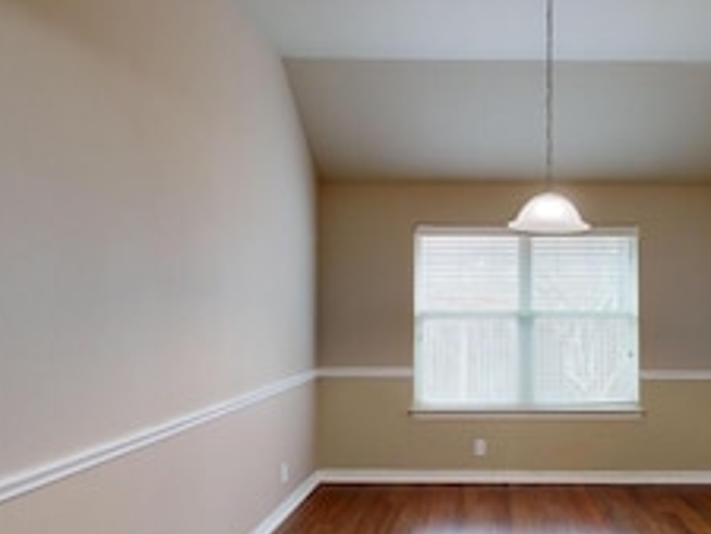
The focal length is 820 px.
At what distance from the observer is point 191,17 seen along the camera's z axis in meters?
3.64

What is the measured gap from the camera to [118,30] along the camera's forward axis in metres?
2.99

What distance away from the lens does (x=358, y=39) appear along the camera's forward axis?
15.7ft

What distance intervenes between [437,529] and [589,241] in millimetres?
2608

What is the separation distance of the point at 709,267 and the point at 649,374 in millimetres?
950

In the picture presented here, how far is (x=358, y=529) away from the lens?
4904mm

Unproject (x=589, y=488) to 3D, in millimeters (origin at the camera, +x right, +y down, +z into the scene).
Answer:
(1772, 1657, 5850)

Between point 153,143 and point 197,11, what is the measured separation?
78cm

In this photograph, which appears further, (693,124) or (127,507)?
(693,124)

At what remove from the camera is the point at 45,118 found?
98.9 inches

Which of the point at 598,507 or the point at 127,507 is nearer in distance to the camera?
the point at 127,507

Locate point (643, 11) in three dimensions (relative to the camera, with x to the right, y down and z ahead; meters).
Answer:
(1.50, -1.31, 4.08)

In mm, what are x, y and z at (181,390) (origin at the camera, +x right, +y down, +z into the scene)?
(-677, 513, 3496)

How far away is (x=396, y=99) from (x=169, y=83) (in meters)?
2.32

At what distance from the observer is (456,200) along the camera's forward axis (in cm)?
632

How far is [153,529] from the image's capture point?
125 inches

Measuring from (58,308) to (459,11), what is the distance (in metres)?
2.58

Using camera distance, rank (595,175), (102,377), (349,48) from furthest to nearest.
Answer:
(595,175) → (349,48) → (102,377)

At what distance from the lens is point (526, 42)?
4.68m

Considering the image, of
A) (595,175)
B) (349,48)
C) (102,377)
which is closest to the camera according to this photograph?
(102,377)

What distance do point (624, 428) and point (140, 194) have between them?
4.27 m

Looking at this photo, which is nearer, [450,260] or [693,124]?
[693,124]

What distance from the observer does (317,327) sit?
6398 mm
